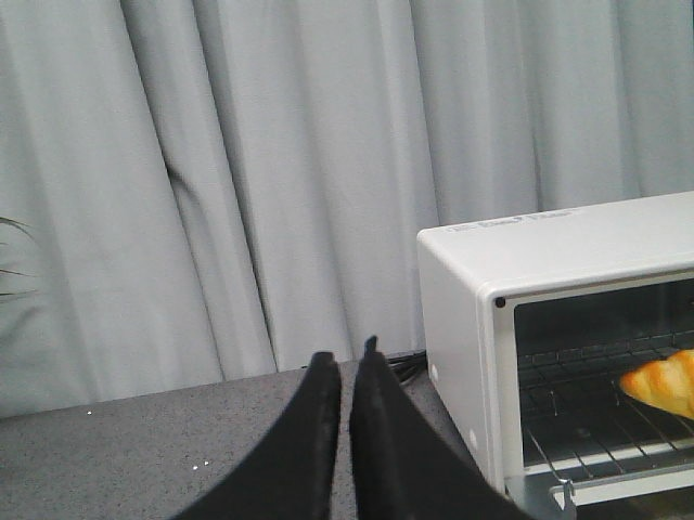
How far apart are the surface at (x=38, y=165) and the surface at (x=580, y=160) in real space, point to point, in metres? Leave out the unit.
0.681
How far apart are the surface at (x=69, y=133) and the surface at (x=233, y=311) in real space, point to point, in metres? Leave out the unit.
0.290
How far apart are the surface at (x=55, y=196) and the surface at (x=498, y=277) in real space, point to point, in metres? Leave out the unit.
0.546
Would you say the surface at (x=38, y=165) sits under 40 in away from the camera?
yes
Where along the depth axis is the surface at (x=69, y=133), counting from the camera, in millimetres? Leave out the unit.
638
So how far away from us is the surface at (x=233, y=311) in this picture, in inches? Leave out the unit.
27.5
